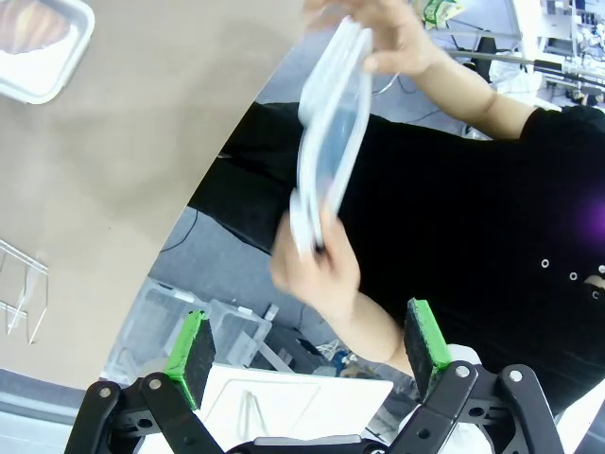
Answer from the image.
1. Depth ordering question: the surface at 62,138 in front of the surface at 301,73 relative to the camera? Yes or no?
yes
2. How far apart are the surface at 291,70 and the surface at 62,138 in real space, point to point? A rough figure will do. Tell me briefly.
Somewhere around 1.4 meters.
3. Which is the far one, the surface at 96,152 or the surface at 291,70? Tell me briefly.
The surface at 291,70, I'd say.
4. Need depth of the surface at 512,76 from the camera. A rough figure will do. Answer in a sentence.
The depth is 2.2 meters.
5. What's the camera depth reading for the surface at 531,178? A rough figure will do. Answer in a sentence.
I'd say 0.3 meters.
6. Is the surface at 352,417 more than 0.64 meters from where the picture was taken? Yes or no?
yes
